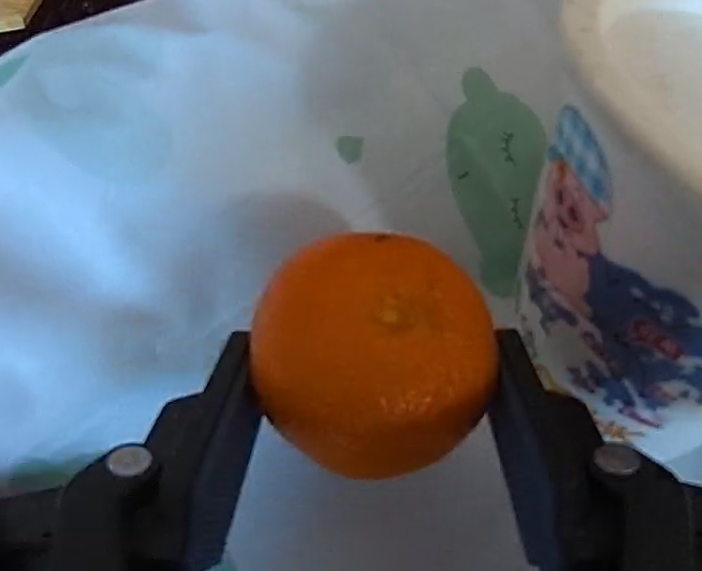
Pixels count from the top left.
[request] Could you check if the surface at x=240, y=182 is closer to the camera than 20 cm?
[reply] yes
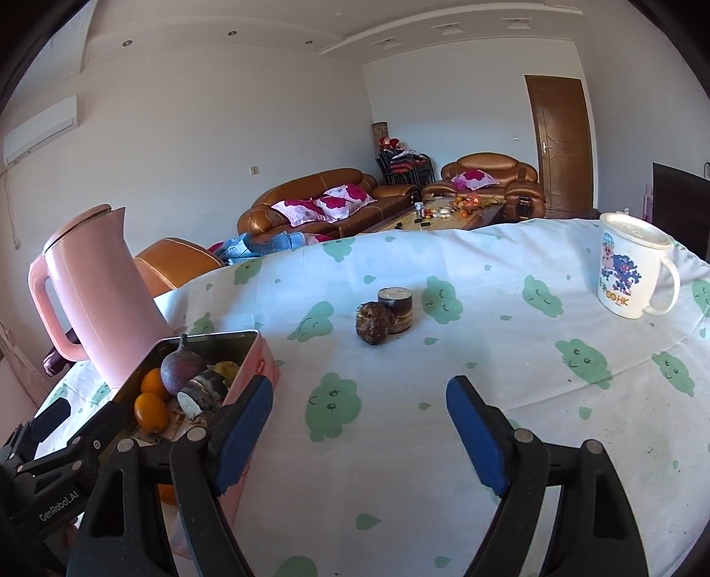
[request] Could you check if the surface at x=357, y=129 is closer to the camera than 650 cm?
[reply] yes
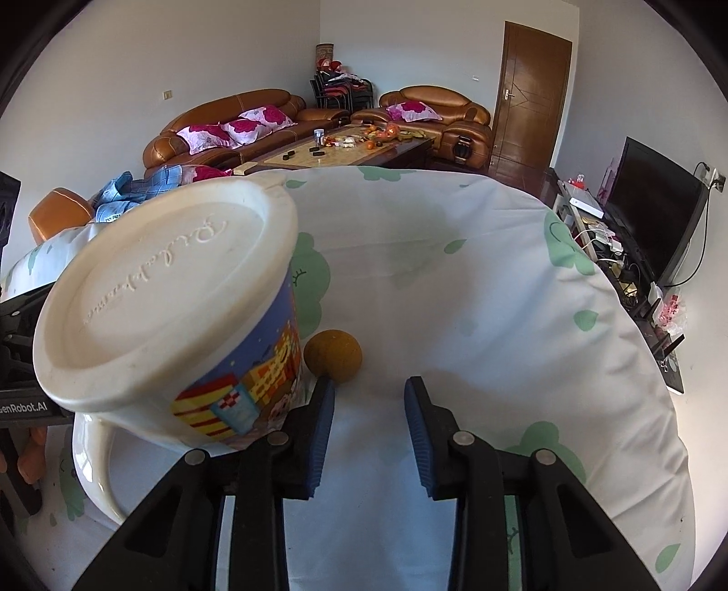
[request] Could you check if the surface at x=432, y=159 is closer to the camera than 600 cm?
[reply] yes
